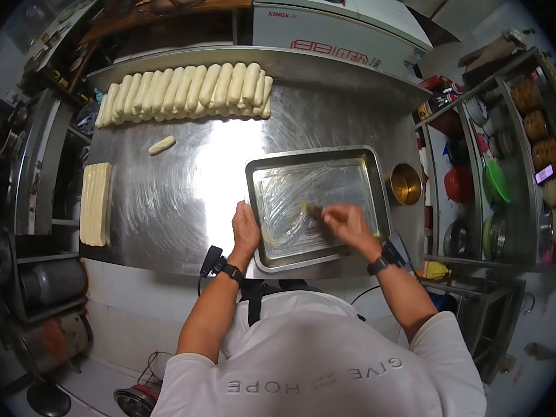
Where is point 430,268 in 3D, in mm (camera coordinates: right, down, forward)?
(1114, 427, 1216)

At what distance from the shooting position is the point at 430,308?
0.287 m

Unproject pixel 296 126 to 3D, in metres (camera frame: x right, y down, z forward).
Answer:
(0.057, -0.242, 0.600)

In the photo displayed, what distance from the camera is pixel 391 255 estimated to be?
0.370 meters

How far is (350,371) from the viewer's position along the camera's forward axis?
19.1 cm

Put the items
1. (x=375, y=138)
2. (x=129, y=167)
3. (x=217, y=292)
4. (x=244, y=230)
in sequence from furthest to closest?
(x=375, y=138) > (x=129, y=167) > (x=244, y=230) > (x=217, y=292)

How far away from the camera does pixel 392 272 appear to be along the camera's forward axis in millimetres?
364

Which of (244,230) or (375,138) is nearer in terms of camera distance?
(244,230)

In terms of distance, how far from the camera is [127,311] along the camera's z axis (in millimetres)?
1097

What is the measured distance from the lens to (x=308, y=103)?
611 millimetres

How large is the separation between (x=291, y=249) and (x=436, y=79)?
2.250 m

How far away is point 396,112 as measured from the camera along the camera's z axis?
626 millimetres

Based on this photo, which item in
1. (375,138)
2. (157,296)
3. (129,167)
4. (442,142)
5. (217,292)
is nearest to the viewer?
(217,292)

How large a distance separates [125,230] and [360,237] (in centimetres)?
61.9

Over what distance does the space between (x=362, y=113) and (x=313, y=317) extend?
627 millimetres

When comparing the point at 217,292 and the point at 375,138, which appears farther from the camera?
the point at 375,138

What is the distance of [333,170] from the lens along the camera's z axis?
1.956 ft

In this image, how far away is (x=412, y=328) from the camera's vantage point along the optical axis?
11.42 inches

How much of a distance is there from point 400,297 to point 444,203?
1533mm

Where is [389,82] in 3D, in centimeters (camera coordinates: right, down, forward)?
(36.2, -40.7, 53.4)

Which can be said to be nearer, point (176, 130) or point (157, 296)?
point (176, 130)

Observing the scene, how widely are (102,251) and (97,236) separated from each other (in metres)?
1.062

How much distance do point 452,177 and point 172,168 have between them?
1926 millimetres
